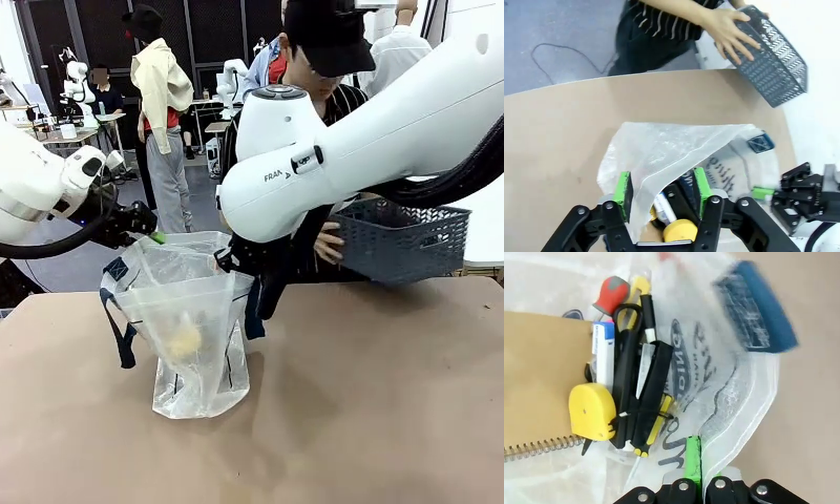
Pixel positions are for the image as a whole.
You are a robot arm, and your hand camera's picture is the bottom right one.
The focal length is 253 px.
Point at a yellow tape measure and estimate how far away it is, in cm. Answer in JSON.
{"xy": [593, 413], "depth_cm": 27.2}
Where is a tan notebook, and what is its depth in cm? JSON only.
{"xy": [528, 384], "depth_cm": 25.1}
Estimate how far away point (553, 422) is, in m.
0.28
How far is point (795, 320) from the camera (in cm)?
21.6
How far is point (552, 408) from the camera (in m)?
0.28
